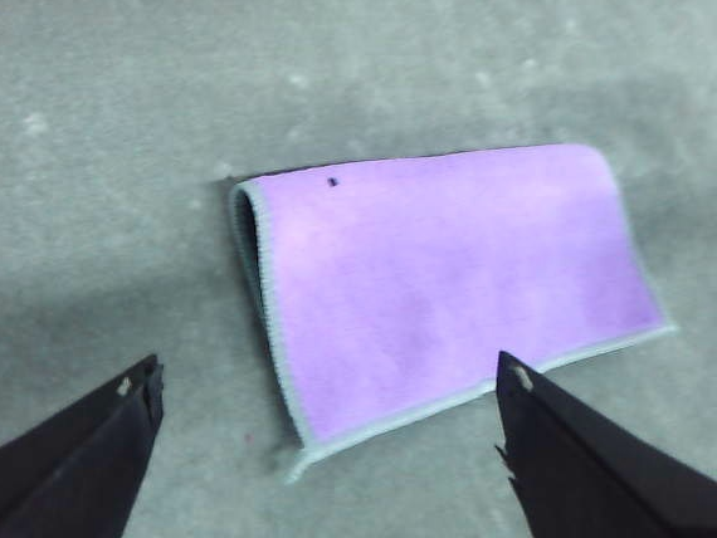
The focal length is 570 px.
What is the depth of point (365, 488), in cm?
24.7
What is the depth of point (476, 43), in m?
0.37
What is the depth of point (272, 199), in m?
0.25
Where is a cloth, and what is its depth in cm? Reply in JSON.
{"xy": [396, 270], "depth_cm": 27.9}
